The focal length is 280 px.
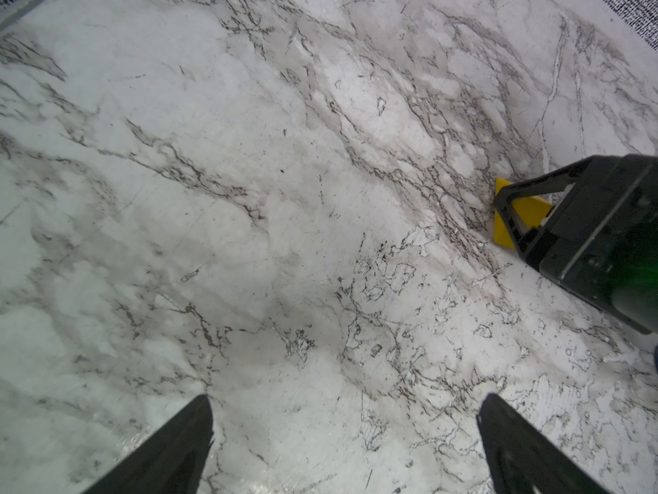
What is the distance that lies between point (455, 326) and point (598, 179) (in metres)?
0.118

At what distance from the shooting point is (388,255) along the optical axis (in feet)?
0.659

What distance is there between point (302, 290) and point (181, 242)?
7.9cm

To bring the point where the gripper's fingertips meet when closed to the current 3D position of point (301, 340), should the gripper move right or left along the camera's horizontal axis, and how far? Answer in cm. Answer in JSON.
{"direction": "left", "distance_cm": 2.1}

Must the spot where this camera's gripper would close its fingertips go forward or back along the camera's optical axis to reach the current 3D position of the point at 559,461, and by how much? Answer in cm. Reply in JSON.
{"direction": "back", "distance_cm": 3.1}

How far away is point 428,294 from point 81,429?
0.213m

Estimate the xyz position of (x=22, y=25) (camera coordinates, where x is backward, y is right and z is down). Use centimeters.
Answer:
(-18.2, -18.4, -12.5)

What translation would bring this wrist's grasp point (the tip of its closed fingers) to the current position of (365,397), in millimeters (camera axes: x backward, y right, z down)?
(-83, 20, 38)

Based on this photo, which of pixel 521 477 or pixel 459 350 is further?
pixel 459 350

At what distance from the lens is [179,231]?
17.4 cm

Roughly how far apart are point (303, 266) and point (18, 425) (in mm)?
156

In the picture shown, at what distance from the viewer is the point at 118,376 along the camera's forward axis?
152 millimetres

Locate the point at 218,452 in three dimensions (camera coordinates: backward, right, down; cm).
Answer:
(-15.3, -6.1, 10.6)

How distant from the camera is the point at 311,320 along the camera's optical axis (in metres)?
0.179

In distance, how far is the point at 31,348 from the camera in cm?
14.8

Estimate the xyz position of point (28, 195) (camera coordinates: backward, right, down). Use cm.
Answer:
(-16.2, -16.5, -2.6)

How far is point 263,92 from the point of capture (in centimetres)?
20.8

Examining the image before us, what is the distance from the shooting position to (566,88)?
0.946 ft

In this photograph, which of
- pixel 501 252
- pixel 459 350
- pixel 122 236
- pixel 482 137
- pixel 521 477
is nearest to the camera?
pixel 521 477

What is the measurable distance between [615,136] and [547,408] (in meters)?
0.290

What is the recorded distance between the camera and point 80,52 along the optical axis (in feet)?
0.609

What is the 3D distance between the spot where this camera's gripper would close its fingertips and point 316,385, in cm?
8.4

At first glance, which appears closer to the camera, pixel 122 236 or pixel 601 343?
pixel 122 236

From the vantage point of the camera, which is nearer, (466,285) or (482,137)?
(466,285)

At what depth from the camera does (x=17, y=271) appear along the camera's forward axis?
0.154m

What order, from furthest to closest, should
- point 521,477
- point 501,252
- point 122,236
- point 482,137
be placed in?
1. point 482,137
2. point 501,252
3. point 122,236
4. point 521,477

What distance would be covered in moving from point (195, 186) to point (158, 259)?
47mm
